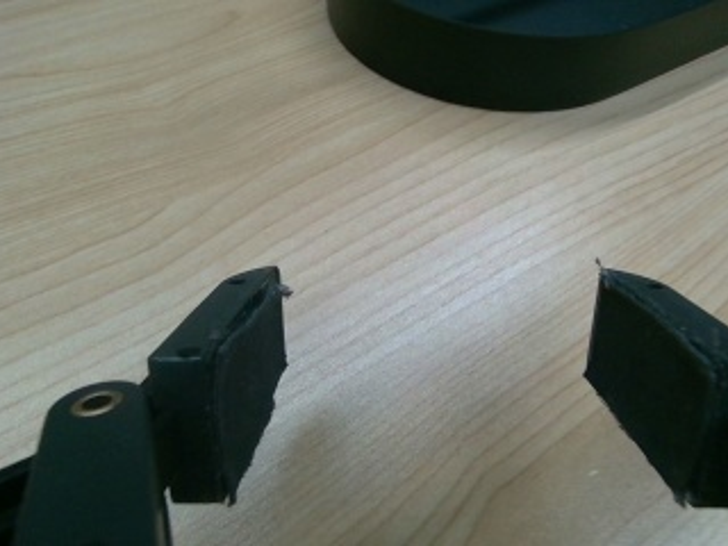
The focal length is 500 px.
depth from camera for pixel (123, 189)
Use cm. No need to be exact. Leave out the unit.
16
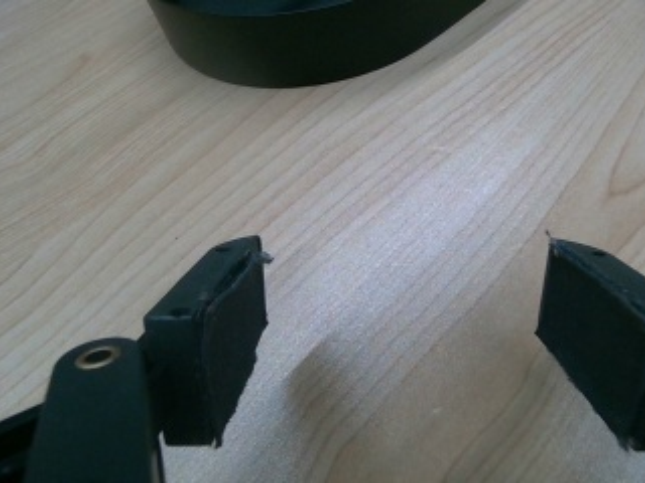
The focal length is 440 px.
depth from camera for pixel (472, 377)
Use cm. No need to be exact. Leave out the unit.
11
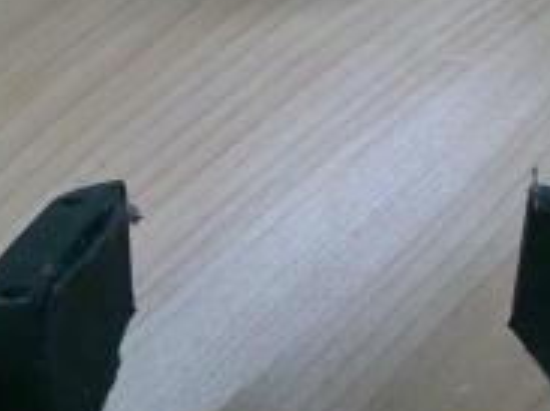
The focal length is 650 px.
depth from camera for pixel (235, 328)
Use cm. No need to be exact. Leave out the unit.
13
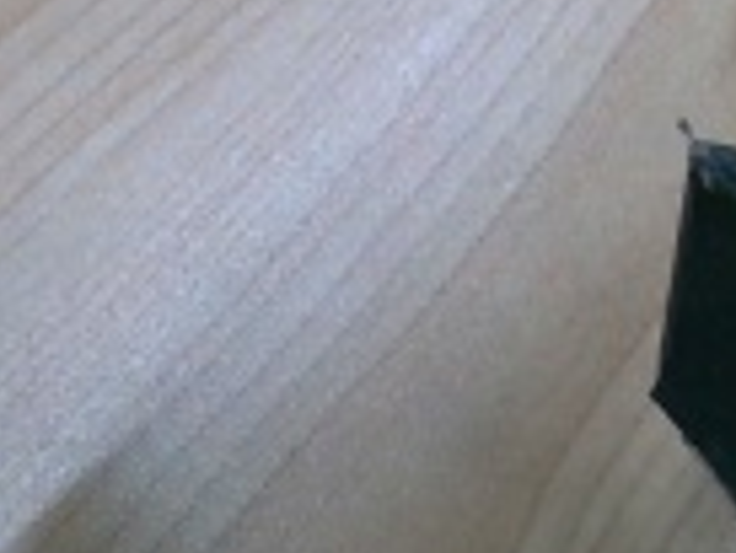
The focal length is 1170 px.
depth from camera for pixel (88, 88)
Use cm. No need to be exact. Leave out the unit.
14
